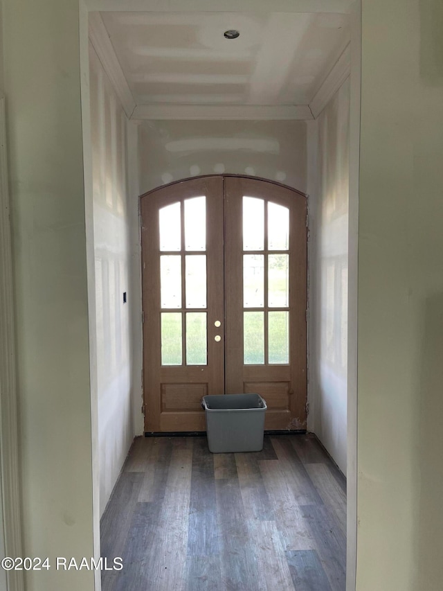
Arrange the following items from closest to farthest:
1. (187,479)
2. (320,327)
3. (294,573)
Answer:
(294,573) → (187,479) → (320,327)

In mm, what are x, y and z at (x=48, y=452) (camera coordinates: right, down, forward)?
(-624, 565, 1503)

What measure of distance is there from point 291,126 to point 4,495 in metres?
3.20

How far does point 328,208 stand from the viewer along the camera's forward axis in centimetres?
319

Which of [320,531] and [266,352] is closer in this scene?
[320,531]

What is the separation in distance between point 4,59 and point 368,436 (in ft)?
6.09

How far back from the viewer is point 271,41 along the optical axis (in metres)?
2.39

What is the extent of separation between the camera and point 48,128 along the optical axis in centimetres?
146

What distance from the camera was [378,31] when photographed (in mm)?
1473

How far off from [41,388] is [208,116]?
2648mm

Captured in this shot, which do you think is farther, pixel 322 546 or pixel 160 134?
pixel 160 134

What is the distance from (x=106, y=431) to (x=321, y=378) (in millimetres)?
1745

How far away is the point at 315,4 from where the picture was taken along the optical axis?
148cm

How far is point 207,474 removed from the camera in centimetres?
288

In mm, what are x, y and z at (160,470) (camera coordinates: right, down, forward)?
(-432, 1236, 2949)

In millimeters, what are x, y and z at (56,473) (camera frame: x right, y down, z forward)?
(-595, 641, 1506)

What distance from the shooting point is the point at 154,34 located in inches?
91.4

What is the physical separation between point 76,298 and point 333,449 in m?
2.34

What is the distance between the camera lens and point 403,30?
4.84 feet

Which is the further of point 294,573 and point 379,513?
point 294,573

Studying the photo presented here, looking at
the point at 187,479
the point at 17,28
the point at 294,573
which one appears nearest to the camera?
the point at 17,28

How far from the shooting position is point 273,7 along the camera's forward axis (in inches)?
58.3

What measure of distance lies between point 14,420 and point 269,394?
2443 millimetres
